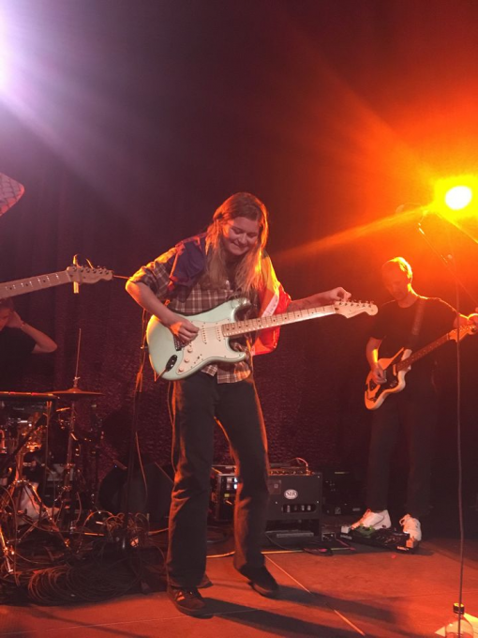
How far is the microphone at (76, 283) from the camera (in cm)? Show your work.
Edges: (75, 254), (76, 294)
Real span across the line of sight ≈ 22.2 cm
Apparent span = √((76 - 75)² + (294 - 254)²) = 40 px
Focal length ≈ 530 px
Depth = focal length · real span / apparent span = 530 · 22.2 / 40 = 294.1 cm
